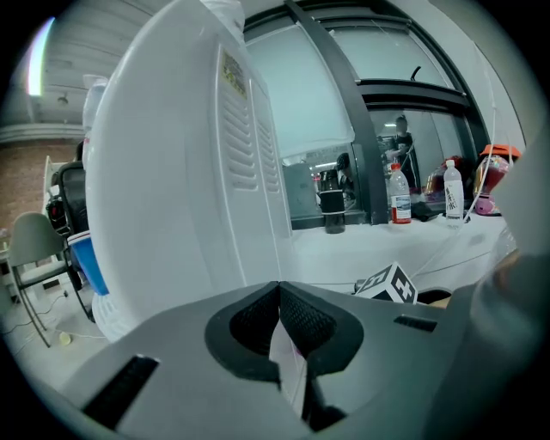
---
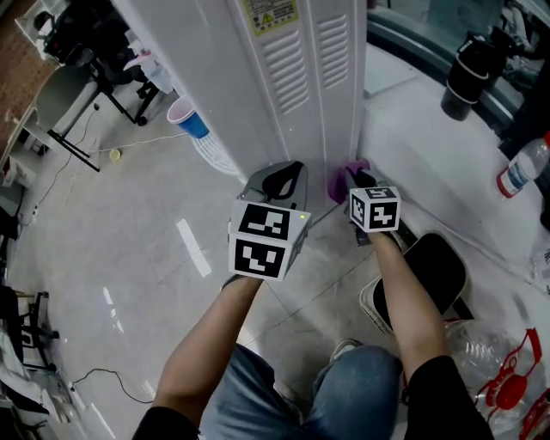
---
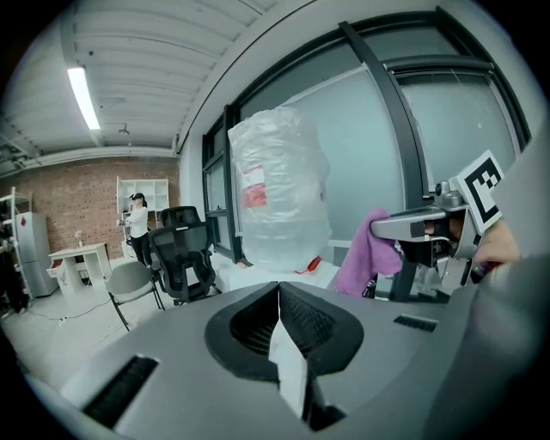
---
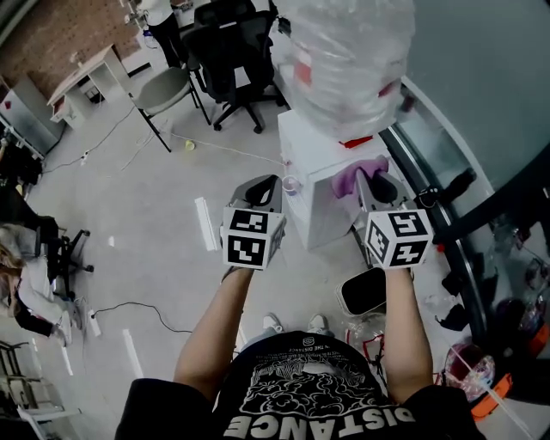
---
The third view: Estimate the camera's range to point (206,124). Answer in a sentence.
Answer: The depth is 176.1 centimeters.
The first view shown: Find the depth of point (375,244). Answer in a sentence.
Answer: It's roughly 33.9 centimeters from the lens.
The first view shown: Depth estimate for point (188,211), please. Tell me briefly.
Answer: Roughly 9.4 centimeters from the viewpoint.
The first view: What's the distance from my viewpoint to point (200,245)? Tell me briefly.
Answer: Somewhere near 9.9 centimeters.
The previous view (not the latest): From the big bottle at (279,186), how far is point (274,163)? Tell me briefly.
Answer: Estimated: 5.4 centimeters.
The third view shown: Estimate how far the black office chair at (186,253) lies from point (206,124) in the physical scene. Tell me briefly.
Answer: Approximately 212.2 centimeters.
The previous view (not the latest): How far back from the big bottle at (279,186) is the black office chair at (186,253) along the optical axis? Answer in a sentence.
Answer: Depth difference is 66.7 centimeters.
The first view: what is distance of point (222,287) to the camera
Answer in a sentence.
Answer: I'd say 10.8 centimeters.
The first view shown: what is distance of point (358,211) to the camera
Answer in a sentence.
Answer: Point (358,211) sits about 55.5 centimeters away.
